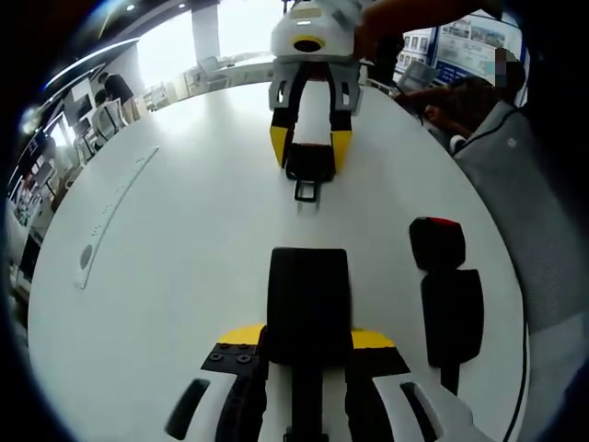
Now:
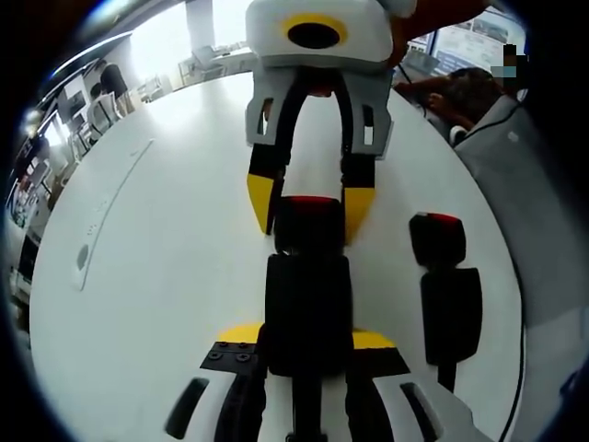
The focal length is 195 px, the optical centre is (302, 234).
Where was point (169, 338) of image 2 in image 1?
[171, 338]
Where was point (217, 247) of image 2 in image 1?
[221, 250]
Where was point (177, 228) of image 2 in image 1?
[182, 232]
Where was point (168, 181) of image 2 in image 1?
[174, 187]
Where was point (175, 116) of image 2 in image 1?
[181, 124]
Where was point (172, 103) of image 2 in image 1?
[178, 111]
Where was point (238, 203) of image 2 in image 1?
[243, 208]
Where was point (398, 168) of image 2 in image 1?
[399, 176]
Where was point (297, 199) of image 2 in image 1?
moved
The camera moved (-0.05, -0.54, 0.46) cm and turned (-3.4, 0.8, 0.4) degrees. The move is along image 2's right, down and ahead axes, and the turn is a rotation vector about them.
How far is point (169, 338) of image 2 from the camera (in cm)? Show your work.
In image 1: (171, 338)
Lens distortion: too large to triangulate
Depth by eye ≈ 10.9 cm
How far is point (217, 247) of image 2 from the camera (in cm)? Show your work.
In image 1: (221, 250)
Lens distortion: too large to triangulate
Depth by eye ≈ 14.8 cm
